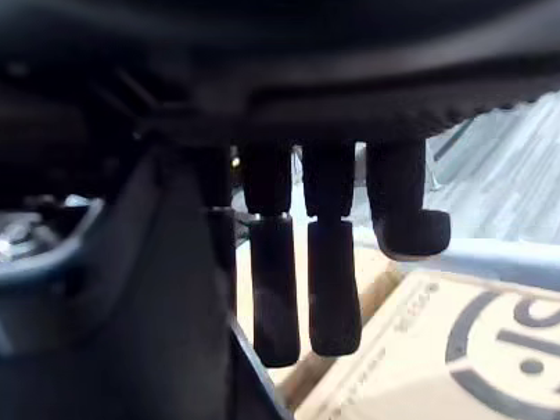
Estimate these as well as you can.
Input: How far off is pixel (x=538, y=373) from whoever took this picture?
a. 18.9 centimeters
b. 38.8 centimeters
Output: a
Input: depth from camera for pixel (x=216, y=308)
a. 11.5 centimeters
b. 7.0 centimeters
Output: b
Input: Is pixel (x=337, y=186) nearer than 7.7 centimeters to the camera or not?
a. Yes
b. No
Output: b
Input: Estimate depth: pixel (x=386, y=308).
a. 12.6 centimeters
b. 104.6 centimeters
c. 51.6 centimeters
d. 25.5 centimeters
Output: d
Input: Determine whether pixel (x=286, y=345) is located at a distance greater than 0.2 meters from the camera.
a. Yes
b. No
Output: b
